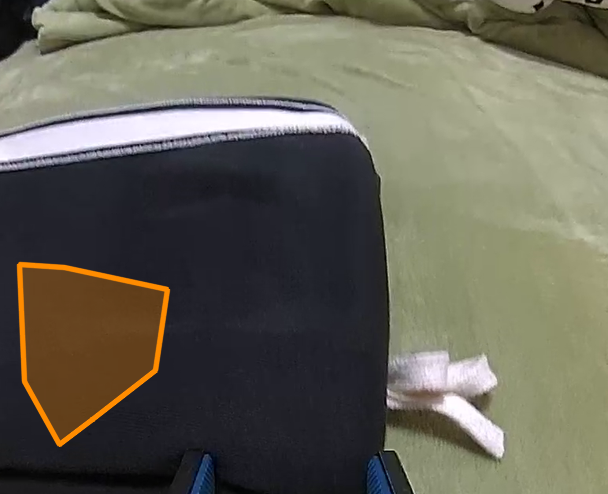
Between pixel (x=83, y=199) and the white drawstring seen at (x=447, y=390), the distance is 19.3cm.
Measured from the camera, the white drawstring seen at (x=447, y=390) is 18.1cm away.
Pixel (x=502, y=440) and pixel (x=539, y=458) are 1.8cm apart.
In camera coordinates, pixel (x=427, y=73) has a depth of 49.5cm.
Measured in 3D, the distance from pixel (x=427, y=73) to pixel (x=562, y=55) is 26.4cm.
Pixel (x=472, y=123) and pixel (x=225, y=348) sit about 33.2cm from each other.
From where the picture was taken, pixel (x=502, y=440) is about 16.6cm away.
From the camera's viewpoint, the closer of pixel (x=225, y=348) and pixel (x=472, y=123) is pixel (x=225, y=348).
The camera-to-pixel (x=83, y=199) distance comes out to 22.9cm.
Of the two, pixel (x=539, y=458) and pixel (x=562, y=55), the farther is pixel (x=562, y=55).
